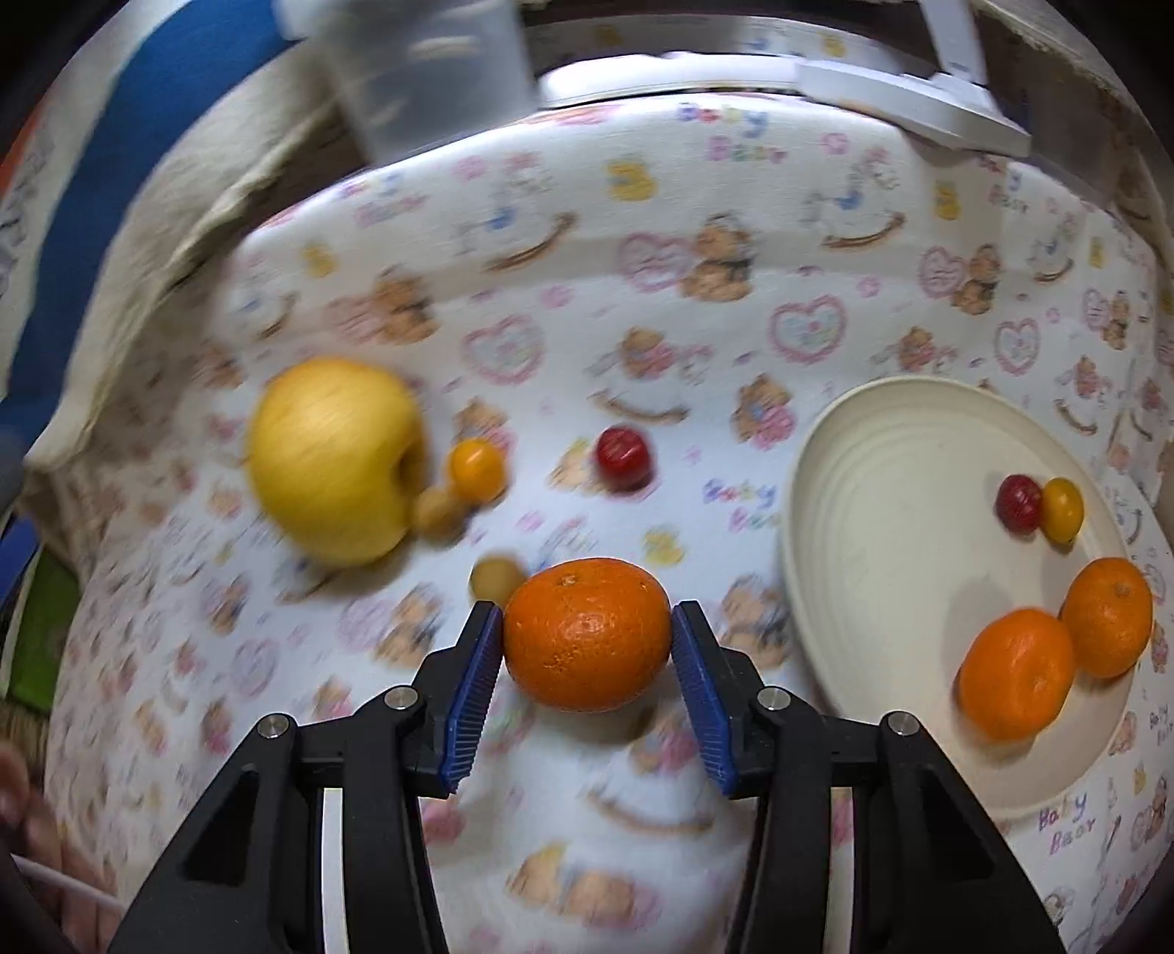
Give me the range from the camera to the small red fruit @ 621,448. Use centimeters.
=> The camera sees the small red fruit @ 621,448 at a depth of 18.6 centimeters.
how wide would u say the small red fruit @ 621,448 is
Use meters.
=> Measured across, the small red fruit @ 621,448 comes to 0.023 meters.
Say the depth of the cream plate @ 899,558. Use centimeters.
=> The camera sees the cream plate @ 899,558 at a depth of 14.5 centimeters.
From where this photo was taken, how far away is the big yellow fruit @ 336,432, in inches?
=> The estimated depth of the big yellow fruit @ 336,432 from the camera is 5.6 inches.
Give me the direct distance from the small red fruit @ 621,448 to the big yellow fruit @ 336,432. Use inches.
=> Taking depth into account, the small red fruit @ 621,448 and the big yellow fruit @ 336,432 are 4.4 inches apart.
